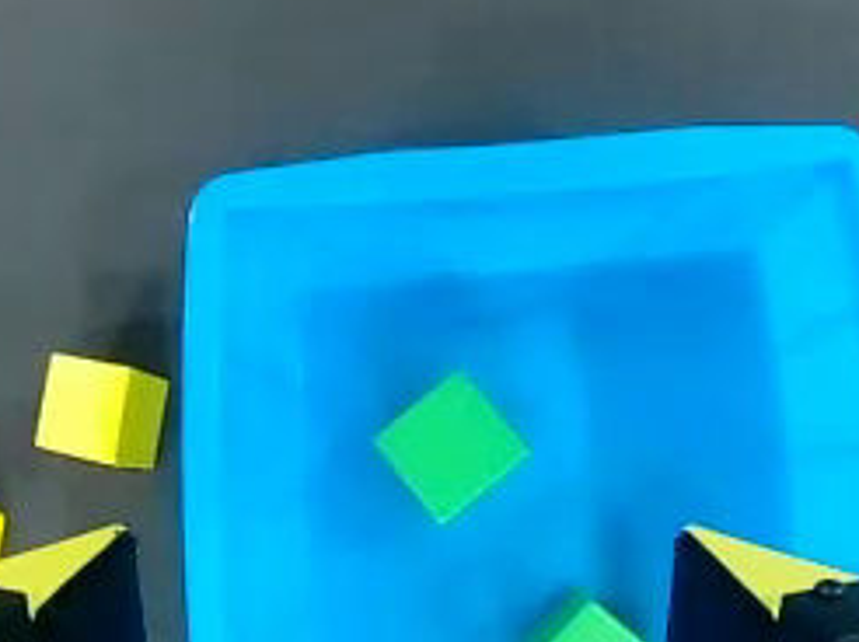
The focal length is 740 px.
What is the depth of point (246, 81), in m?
0.261
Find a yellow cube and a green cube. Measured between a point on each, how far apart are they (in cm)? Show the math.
Yellow cube: pixel (103, 409), depth: about 20.2 cm
Green cube: pixel (452, 444), depth: about 18.3 cm
Offset in the image plane: about 10.3 cm
Depth offset = 20.2 - 18.3 = 1.9 cm
Total distance = sqrt(offset in the image plane^2 + depth offset^2) = sqrt(10.3^2 + 1.9^2) = 10.5 cm
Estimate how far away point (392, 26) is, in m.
0.261
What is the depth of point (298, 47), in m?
0.263
